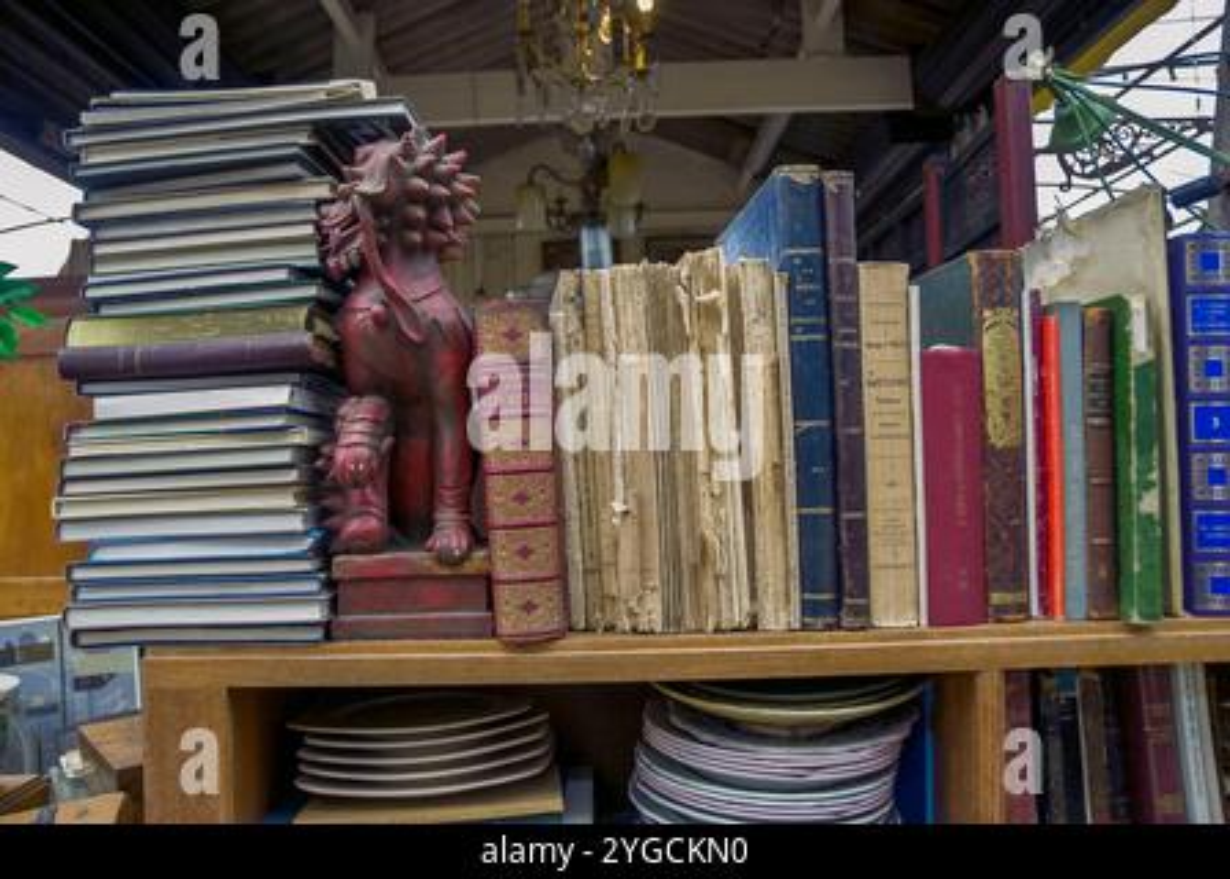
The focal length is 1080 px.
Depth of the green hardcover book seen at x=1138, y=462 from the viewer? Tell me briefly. That's 72.0 centimeters.
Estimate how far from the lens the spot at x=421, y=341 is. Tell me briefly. The spot at x=421, y=341 sits about 72.7 centimeters away.
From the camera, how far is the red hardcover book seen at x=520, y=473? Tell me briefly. Estimated at 70.6 centimeters.
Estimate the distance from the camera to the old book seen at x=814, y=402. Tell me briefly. It's about 72.0 centimeters away.
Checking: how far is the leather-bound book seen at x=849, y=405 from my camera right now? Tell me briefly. About 72.1 centimeters.
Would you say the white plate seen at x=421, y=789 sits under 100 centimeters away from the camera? yes
